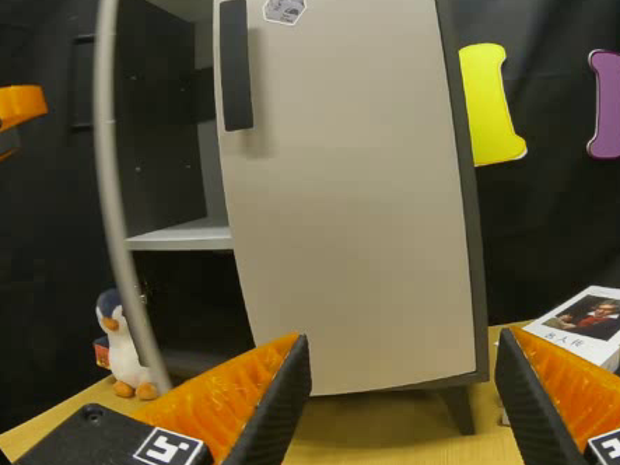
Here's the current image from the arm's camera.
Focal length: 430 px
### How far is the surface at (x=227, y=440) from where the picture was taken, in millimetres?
92 millimetres.

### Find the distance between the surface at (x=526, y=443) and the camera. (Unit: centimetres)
9.8 centimetres.

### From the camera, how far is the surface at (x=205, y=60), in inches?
28.9 inches.

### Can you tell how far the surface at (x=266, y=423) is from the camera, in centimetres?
10.5 centimetres.

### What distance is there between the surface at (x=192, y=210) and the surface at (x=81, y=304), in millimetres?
424 millimetres.

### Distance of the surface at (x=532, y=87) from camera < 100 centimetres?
Yes.

